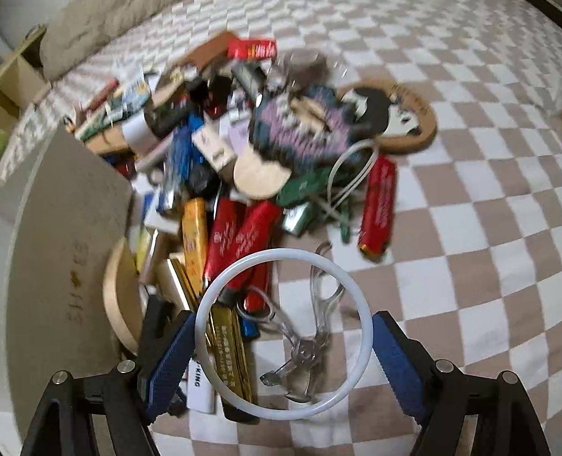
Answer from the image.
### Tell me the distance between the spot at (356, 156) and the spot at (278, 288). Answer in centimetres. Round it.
The vector from the spot at (356, 156) to the spot at (278, 288) has a length of 11 cm.

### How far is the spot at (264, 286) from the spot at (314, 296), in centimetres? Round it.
Between the spot at (264, 286) and the spot at (314, 296), the distance is 3 cm.

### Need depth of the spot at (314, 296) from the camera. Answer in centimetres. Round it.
From the viewpoint of this photo, the spot at (314, 296) is 16 cm away.

